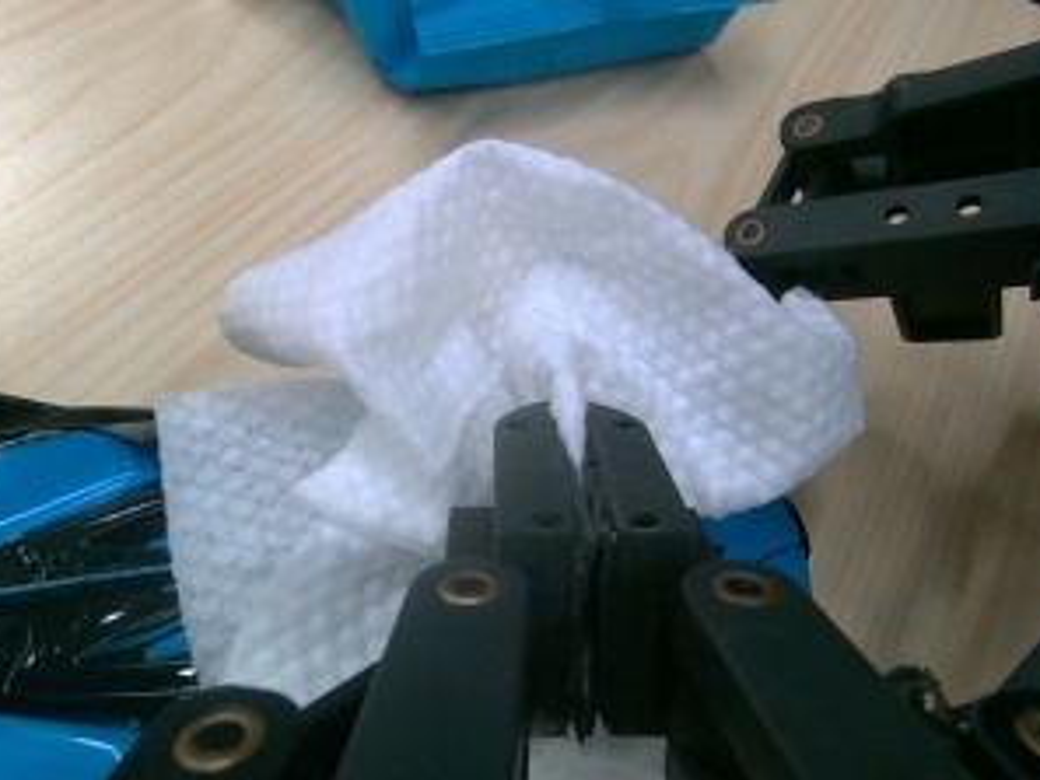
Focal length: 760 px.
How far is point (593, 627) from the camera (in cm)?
7.6
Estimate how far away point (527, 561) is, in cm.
7.1
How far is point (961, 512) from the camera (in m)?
0.17
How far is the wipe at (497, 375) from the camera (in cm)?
10.1
